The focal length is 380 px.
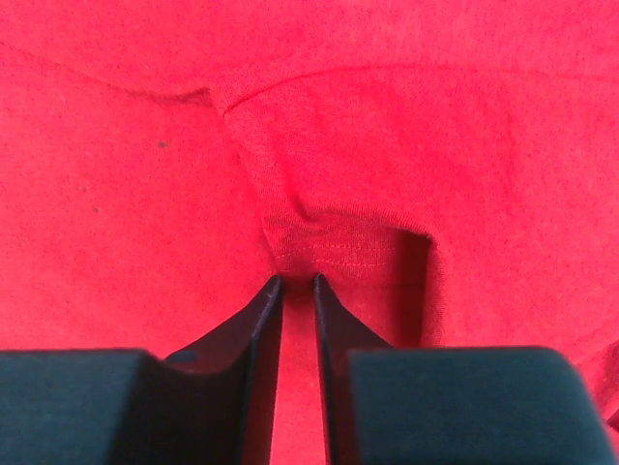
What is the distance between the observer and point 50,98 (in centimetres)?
12.6

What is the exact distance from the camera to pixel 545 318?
15.6 cm

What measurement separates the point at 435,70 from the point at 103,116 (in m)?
0.11

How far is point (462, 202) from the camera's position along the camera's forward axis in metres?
0.14

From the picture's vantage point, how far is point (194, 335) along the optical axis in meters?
0.16

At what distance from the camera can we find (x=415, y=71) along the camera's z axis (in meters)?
0.12

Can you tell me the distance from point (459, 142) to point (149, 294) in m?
0.13

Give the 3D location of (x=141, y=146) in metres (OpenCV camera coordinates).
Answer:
(-0.060, -0.031, 0.132)

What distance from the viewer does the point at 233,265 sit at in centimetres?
15.0

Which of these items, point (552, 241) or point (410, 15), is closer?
point (410, 15)

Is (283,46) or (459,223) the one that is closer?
(283,46)

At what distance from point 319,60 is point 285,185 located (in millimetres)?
42

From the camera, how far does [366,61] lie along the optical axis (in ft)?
0.40

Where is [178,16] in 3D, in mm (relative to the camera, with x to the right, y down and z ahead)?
(-41, -67, 116)

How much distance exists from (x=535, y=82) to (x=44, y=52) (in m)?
0.16

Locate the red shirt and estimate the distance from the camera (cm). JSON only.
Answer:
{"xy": [135, 194], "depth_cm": 13.9}

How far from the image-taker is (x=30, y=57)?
12.2 centimetres

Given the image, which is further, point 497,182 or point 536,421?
point 497,182
